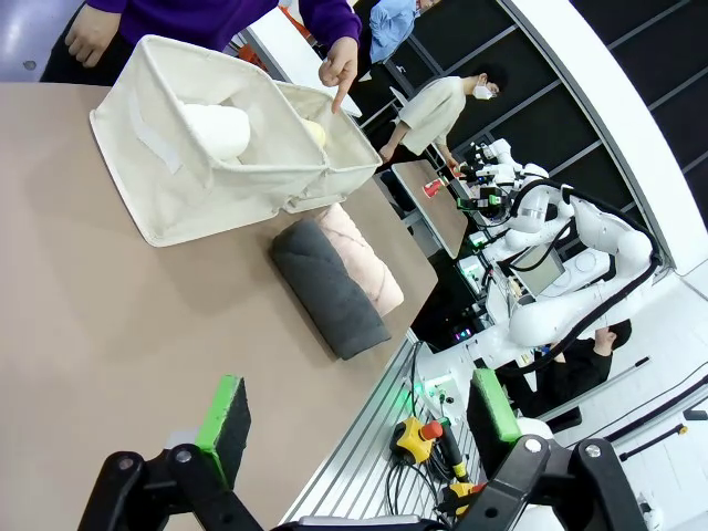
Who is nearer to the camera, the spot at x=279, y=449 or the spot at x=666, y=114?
I'd say the spot at x=279, y=449.

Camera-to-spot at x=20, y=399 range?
It's about 22.1 cm away.

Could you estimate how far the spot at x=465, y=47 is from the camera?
Approximately 400.0 cm.

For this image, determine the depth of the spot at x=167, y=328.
38.2 cm, roughly.

